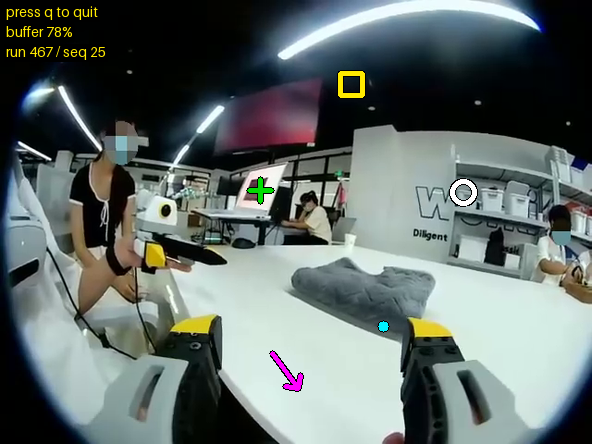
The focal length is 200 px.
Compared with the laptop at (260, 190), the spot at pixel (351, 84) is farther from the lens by one hundred seventeen centimetres.
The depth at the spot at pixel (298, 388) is thirteen centimetres.
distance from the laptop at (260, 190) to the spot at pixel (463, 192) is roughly two hundred twenty centimetres
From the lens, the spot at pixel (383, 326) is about twenty-four centimetres away.
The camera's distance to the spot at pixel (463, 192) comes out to one hundred sixty-eight centimetres.
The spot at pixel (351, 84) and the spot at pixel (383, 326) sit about two hundred seventy-eight centimetres from each other.
